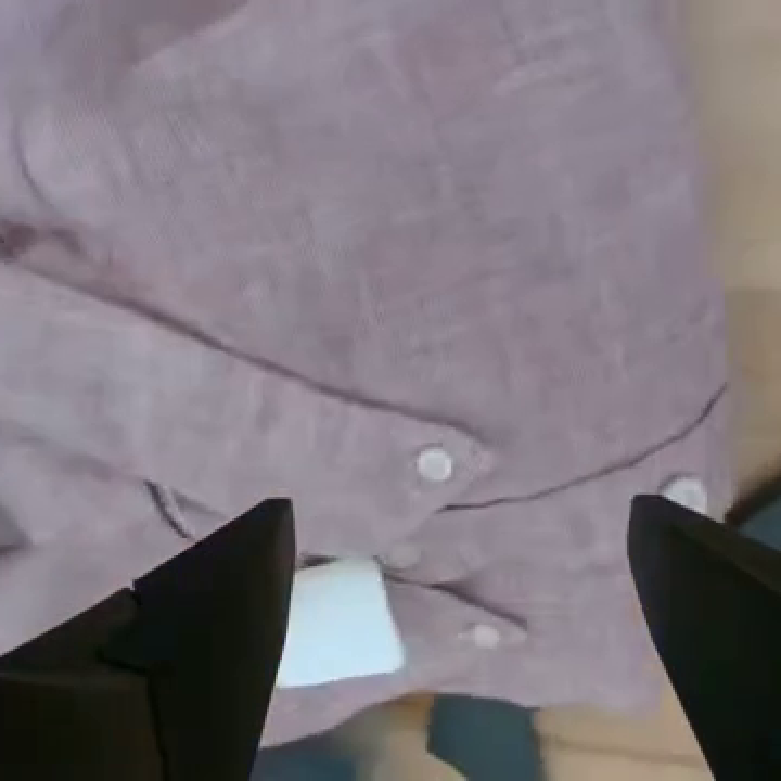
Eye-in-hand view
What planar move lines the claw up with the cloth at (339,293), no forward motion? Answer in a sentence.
To center the cloth at (339,293) on the tool axis, the gripper moves 2.2 centimeters left and 2.4 centimeters up.
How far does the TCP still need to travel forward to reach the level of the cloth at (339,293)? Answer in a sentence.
The cloth at (339,293) lies ahead of the gripper tips, along the gripper axis, by 5.8 centimeters.
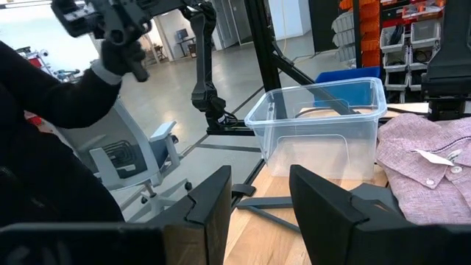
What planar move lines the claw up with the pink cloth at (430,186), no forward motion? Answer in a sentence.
To center the pink cloth on the tool axis, the gripper moves 27.3 centimeters right and 13.8 centimeters down.
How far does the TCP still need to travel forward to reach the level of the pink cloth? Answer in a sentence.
The pink cloth lies ahead of the gripper tips, along the gripper axis, by 20.2 centimeters.
